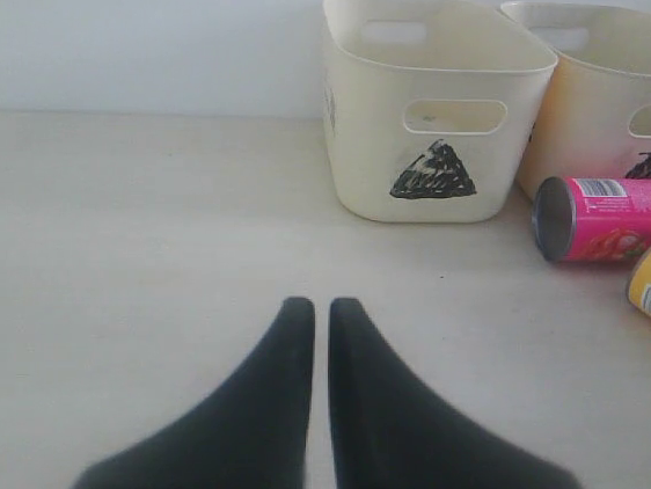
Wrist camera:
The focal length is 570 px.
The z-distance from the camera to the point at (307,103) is 26 inches.
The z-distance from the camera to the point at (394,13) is 24 inches.
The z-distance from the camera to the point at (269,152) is 24 inches.
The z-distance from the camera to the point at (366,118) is 17 inches.
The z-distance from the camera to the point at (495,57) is 22 inches.
